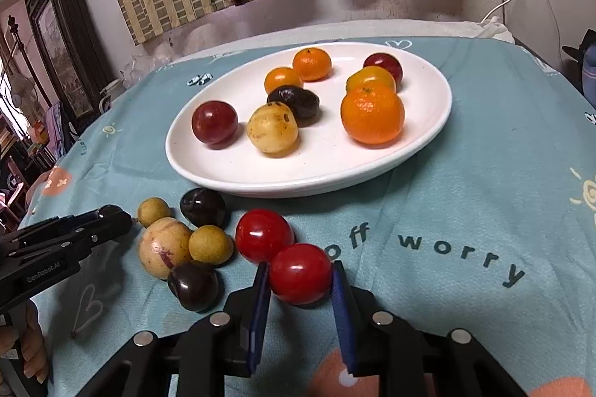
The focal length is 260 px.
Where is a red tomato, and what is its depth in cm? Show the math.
Location: (302, 270)
Opposite edges: (269, 274), (331, 274)
Size in the image = 331 − 269 = 62 px
Physical size ≈ 2.8 cm
Distance from the camera = focal length × physical size / size in the image = 260 × 2.8 / 62 = 11.7 cm
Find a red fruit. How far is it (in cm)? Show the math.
Location: (261, 233)
Opposite edges: (239, 252), (282, 217)
Size in the image = √((282 − 239)² + (252 − 217)²) = 55 px
Physical size ≈ 3.0 cm
Distance from the camera = focal length × physical size / size in the image = 260 × 3.0 / 55 = 14.2 cm
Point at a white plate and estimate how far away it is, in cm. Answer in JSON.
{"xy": [328, 162], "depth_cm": 18.4}
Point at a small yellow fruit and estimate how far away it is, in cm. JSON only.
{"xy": [211, 247], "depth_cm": 14.6}
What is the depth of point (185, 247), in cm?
14.9
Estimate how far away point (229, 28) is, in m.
0.943
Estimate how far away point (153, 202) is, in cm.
17.8
